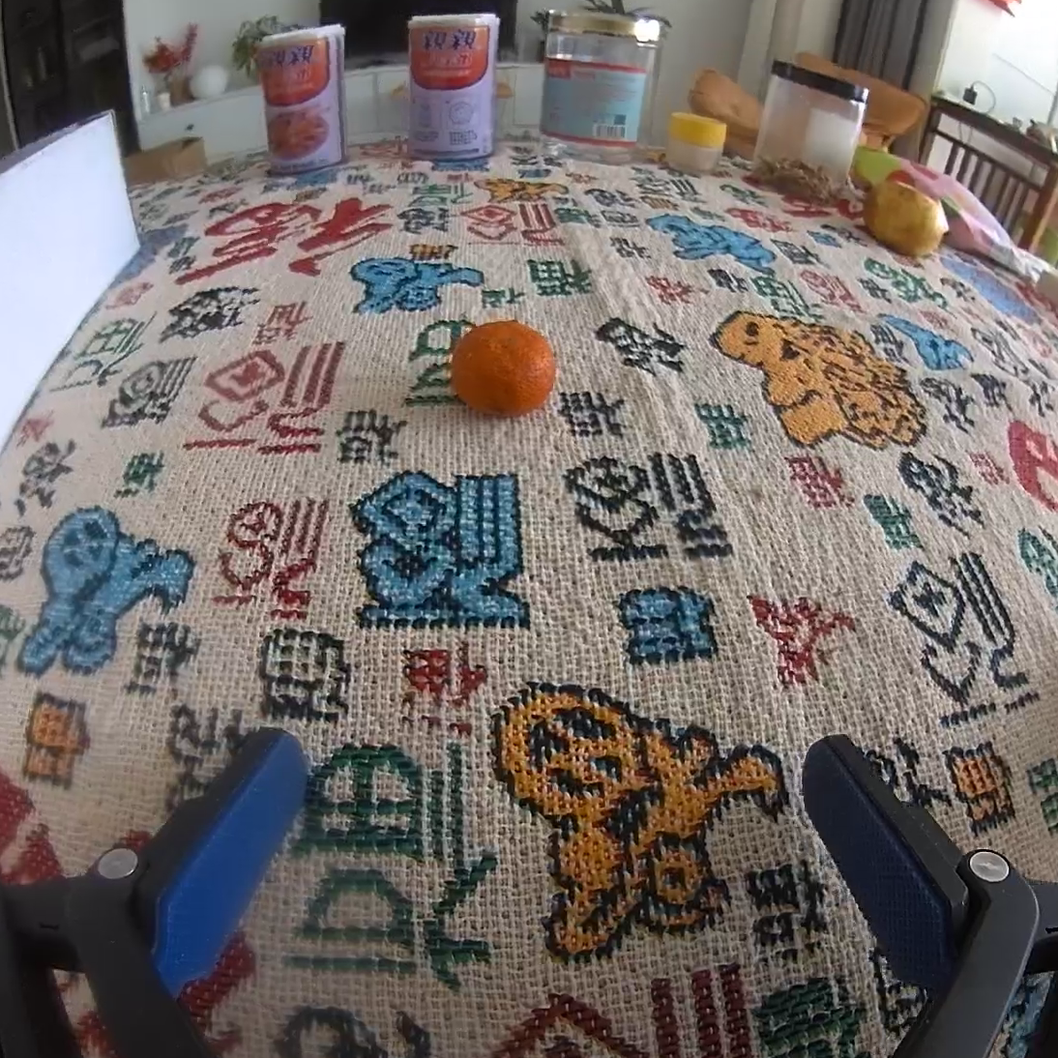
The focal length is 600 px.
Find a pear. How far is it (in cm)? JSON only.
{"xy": [905, 216], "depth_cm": 31.9}
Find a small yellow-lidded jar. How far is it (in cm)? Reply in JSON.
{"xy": [695, 141], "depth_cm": 37.0}
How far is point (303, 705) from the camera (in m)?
0.117
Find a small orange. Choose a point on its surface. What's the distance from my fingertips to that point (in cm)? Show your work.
Where the fingertips would meet: at (551, 720), depth ≈ 13.1 cm
Small orange: at (503, 367), depth ≈ 16.3 cm
Forward = object depth - fingertip depth = 16.3 - 13.1 = 3.2 cm
Right of the fingertips ≈ -1.4 cm
Down from the fingertips ≈ -9.1 cm
Straight-line distance = √(forward² + right² + down²) = √(3.2² + (-1.4)² + (-9.1)²) = 9.7 cm
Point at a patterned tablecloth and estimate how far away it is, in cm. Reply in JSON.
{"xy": [658, 506], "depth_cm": 15.9}
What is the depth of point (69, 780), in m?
0.096
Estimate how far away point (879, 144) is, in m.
1.403
